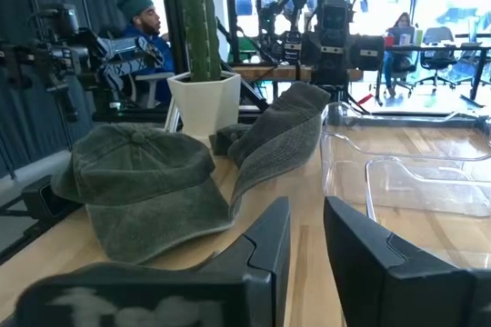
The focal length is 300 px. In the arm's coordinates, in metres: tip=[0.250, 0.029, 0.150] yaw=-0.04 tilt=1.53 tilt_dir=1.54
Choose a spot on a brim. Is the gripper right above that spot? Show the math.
Brim: pixel (141, 227)
Going straight down, the gripper lands: below the picture
Error right in the picture ≈ -0.186 m
Error up in the picture ≈ 0.194 m
Picture right, in the arm's axes = (cos(yaw), sin(yaw)) = (cos(-0.04), sin(-0.04)) = (0.999, -0.040)
Picture up, in the arm's axes = (-sin(yaw), cos(yaw)) = (0.040, 0.999)
Move = error right · picture right + error up · picture up = -0.186 · (0.999, -0.040) + 0.194 · (0.040, 0.999) = (-0.178, 0.201) m
Goal = tip + move = (0.250, 0.029) + (-0.178, 0.201) = (0.072, 0.230) m
Length of the move = √((-0.178)² + 0.201²) = 0.268 m
Lined up (within 0.02 m)? 0.268 ≥ 0.02, so no
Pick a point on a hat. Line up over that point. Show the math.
Hat: pixel (138, 169)
Going straight down, the gripper lands: below the picture
Error right in the picture ≈ -0.215 m
Error up in the picture ≈ 0.271 m
Picture right, in the arm's axes = (cos(yaw), sin(yaw)) = (cos(-0.04), sin(-0.04)) = (0.999, -0.040)
Picture up, in the arm's axes = (-sin(yaw), cos(yaw)) = (0.040, 0.999)
Move = error right · picture right + error up · picture up = -0.215 · (0.999, -0.040) + 0.271 · (0.040, 0.999) = (-0.204, 0.279) m
Goal = tip + move = (0.250, 0.029) + (-0.204, 0.279) = (0.046, 0.308) m
Length of the move = √((-0.204)² + 0.279²) = 0.346 m
Lined up before the move (within 0.02 m)? 0.346 ≥ 0.02, so no
